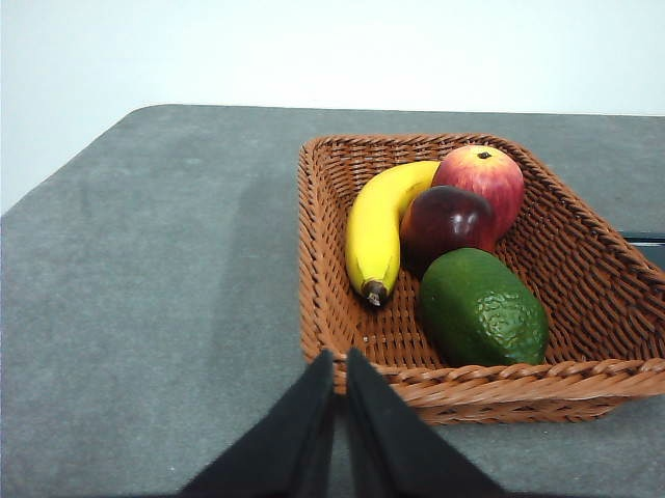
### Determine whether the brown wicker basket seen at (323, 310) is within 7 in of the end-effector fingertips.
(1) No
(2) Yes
2

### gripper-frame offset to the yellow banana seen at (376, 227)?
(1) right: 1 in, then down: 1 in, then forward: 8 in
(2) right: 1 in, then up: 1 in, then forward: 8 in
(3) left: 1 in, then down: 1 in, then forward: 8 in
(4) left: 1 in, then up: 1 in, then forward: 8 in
1

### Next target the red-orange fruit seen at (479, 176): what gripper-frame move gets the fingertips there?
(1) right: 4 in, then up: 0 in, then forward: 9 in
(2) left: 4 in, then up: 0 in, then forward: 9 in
1

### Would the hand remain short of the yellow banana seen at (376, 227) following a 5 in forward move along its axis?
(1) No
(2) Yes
2

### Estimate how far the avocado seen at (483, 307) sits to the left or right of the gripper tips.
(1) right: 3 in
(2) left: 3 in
1

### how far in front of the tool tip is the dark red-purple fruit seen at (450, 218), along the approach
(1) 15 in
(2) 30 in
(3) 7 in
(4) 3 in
3

